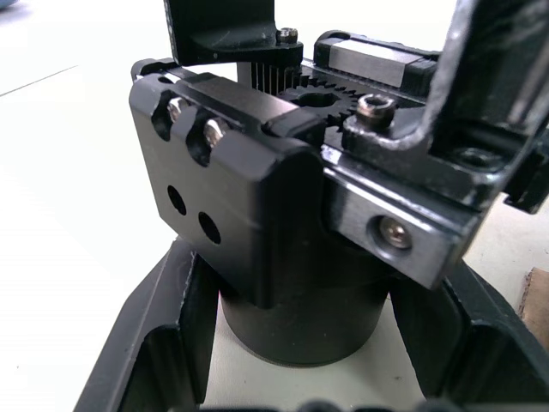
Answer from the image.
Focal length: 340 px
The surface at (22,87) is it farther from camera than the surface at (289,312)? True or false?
True
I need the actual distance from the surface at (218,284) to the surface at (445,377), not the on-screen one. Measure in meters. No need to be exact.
Roughly 0.05 metres
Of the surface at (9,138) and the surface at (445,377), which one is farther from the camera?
The surface at (9,138)
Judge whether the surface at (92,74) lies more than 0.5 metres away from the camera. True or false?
False
